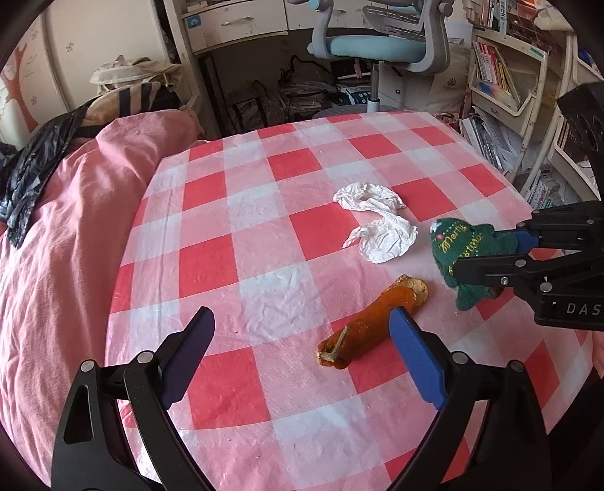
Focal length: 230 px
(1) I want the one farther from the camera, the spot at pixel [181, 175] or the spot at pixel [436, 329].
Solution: spot at pixel [181, 175]
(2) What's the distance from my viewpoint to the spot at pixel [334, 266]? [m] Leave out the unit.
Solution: 0.178
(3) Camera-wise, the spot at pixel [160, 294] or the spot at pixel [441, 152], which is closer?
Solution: spot at pixel [160, 294]
